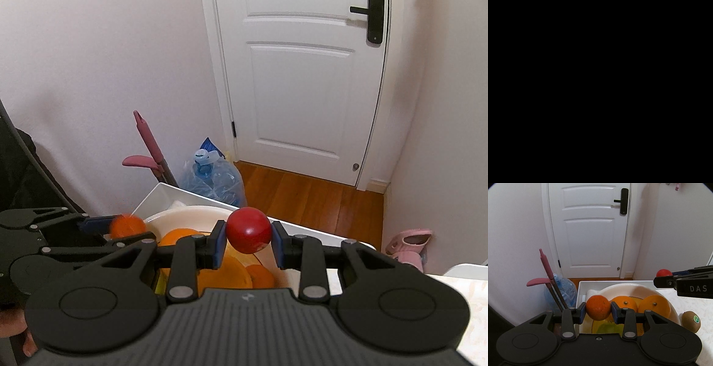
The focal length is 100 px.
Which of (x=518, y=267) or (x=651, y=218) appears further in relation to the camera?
(x=651, y=218)

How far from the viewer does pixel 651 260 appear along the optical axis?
0.884 m

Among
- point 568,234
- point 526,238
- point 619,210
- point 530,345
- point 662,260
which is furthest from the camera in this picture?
point 568,234

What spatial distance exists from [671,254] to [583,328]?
0.725m

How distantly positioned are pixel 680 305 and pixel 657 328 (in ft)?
0.834

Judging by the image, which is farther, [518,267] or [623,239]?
[623,239]

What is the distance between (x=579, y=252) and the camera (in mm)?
1143

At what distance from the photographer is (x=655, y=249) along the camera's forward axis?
79.5 cm

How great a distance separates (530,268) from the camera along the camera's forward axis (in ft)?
2.274

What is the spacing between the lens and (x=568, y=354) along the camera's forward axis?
43mm

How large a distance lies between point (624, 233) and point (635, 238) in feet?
0.467

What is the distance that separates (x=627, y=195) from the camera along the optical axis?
0.700m

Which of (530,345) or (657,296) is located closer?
(530,345)

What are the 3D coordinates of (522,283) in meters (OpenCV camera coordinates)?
(-0.539, 0.024, 0.596)

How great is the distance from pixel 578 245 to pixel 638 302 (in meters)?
1.002

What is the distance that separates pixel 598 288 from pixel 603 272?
1136 mm

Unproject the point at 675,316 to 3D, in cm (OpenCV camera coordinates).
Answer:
(16.5, 7.7, 17.1)

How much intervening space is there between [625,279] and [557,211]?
118.2cm

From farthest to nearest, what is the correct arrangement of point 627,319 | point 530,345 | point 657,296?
point 657,296 → point 627,319 → point 530,345

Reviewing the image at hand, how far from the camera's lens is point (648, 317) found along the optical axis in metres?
0.082

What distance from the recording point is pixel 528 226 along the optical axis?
0.584 metres

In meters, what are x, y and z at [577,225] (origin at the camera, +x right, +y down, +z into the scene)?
(-0.216, -0.547, 0.921)

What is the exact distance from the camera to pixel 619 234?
39.39 inches
